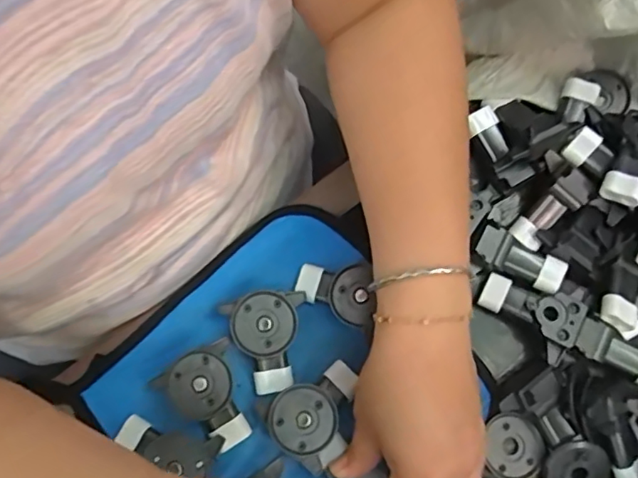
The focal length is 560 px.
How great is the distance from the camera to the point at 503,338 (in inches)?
15.56

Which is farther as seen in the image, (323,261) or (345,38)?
(323,261)

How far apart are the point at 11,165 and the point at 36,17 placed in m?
0.063

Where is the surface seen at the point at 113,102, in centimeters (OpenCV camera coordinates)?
(-9.4, -6.2, 25.7)

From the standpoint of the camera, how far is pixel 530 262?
394 mm

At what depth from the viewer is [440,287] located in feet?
0.958

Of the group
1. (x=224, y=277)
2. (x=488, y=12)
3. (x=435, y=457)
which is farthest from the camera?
(x=488, y=12)

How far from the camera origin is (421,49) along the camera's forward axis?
304 mm

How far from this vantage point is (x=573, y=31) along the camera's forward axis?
37.2 cm

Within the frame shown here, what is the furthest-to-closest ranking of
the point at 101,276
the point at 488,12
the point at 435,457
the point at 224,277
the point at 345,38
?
the point at 488,12 → the point at 224,277 → the point at 101,276 → the point at 345,38 → the point at 435,457

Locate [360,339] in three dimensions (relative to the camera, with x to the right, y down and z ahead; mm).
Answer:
(28, 68, 379)

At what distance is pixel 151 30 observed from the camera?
9.68 inches

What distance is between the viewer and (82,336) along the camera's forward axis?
0.404 metres

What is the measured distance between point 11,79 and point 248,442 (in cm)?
25.4

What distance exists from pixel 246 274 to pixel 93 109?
169mm

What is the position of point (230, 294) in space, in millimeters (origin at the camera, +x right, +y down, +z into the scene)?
(-61, 38, 387)

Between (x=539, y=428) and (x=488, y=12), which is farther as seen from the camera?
(x=488, y=12)

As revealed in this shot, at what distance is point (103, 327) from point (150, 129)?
18.5 cm

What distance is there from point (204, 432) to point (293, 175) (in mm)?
210

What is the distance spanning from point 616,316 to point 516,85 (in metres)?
0.183

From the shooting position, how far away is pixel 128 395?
1.215ft

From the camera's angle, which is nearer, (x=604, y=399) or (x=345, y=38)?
(x=345, y=38)

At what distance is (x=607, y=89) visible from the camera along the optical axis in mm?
428
